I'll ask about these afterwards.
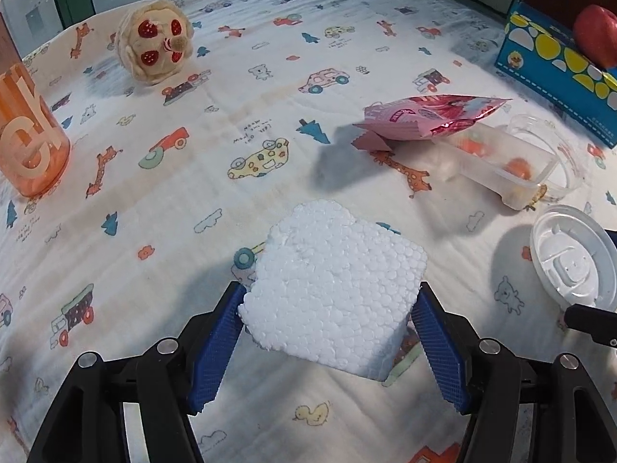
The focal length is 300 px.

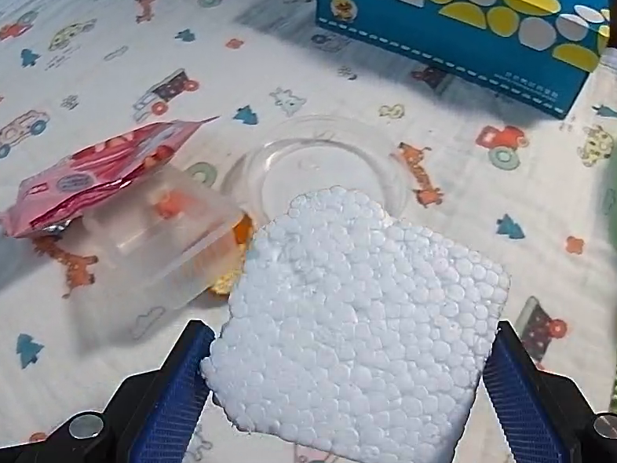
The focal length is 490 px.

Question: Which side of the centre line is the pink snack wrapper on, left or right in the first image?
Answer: right

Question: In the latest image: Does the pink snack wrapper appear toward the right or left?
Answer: left

